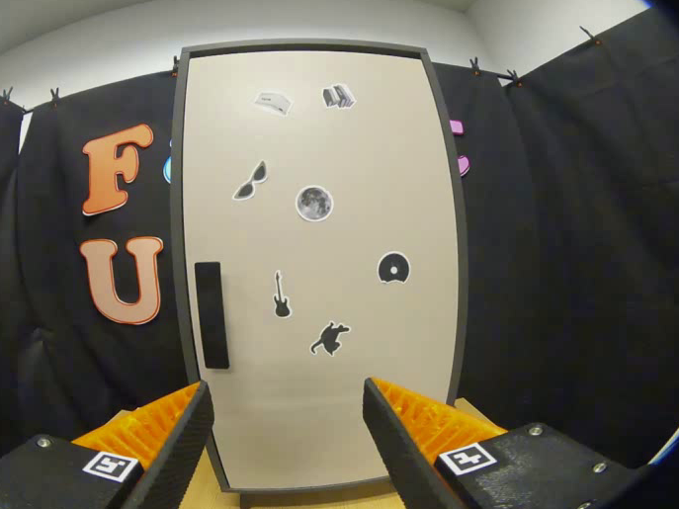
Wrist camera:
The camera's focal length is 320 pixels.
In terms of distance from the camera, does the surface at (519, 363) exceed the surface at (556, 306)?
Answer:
Yes
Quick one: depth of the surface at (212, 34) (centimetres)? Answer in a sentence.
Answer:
The surface at (212, 34) appears at a camera distance of 92.1 cm.
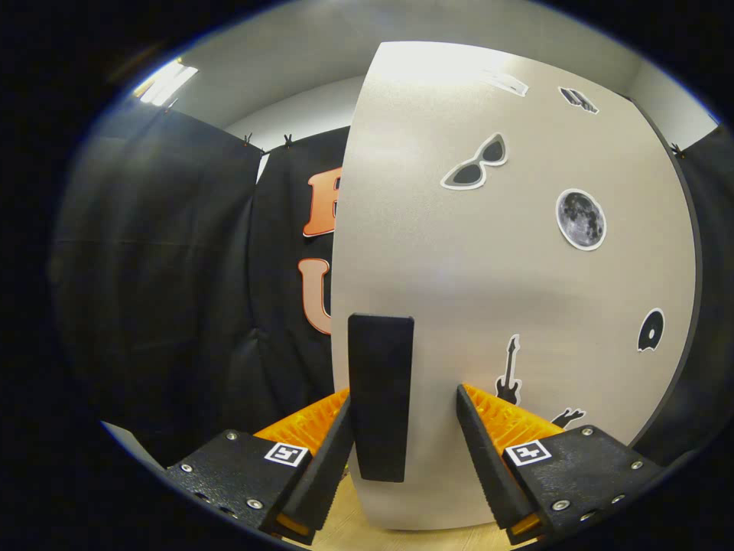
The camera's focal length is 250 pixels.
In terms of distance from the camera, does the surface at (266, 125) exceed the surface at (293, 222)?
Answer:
Yes
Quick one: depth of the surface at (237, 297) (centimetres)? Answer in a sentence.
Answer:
The surface at (237, 297) appears at a camera distance of 100.5 cm.
